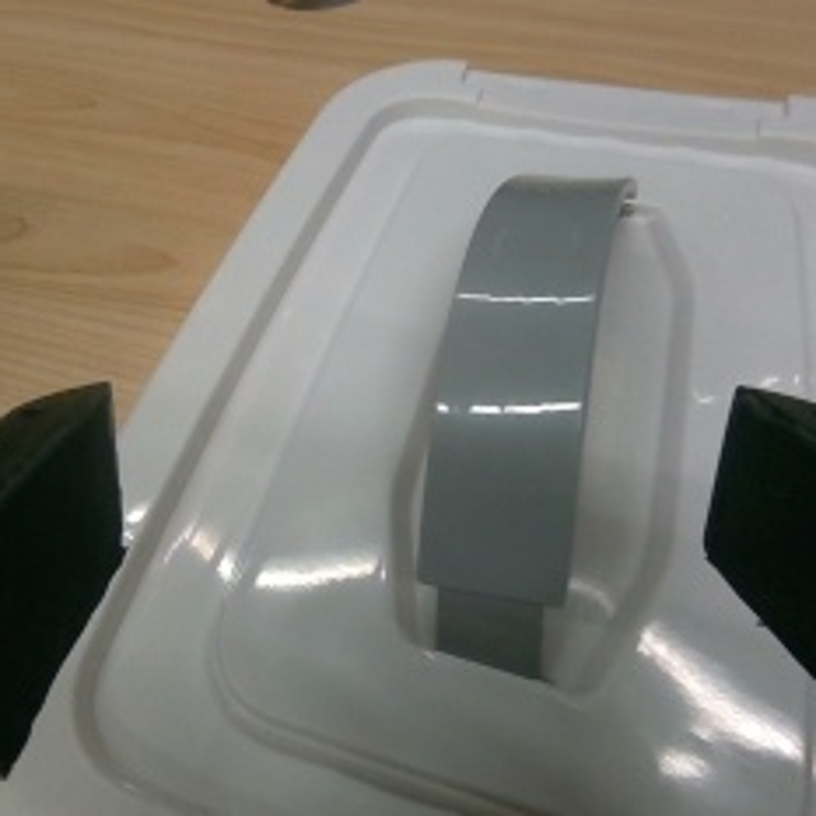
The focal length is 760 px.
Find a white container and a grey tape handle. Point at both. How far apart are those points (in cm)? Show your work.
White container: pixel (260, 695), depth ≈ 13.8 cm
Grey tape handle: pixel (502, 474), depth ≈ 12.2 cm
Offset in the image plane ≈ 5.8 cm
Depth offset = 13.8 - 12.2 = 1.6 cm
Total distance = √(offset in the image plane² + depth offset²) = √(5.8² + 1.6²) = 6.0 cm
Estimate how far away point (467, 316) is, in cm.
13.2
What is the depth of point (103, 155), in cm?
24.4
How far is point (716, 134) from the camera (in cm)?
22.4
